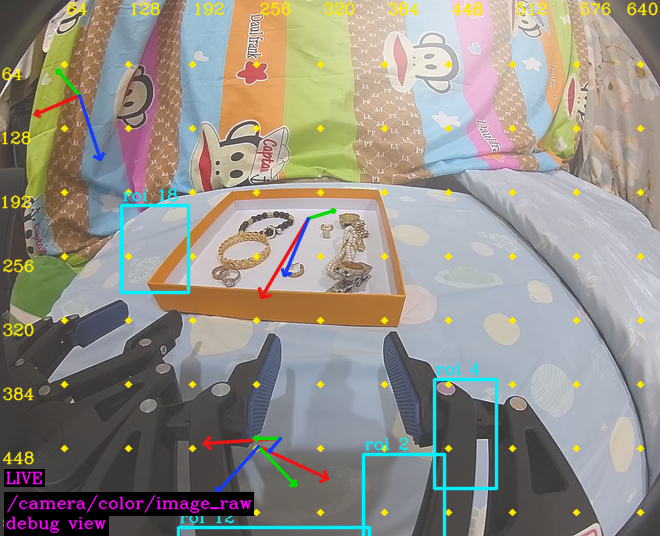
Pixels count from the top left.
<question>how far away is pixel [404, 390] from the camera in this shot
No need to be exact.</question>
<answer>approximately 8cm</answer>
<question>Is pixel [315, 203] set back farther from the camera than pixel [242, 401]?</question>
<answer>yes</answer>
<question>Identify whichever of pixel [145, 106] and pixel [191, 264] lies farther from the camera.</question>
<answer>pixel [145, 106]</answer>
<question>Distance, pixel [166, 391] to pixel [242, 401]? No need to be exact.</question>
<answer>approximately 4cm</answer>
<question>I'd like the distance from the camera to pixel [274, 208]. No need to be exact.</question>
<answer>approximately 35cm</answer>
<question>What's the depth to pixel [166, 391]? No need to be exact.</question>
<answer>approximately 8cm</answer>
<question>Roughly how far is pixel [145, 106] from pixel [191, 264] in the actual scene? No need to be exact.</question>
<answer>approximately 58cm</answer>
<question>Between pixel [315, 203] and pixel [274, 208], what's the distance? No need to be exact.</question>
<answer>approximately 6cm</answer>
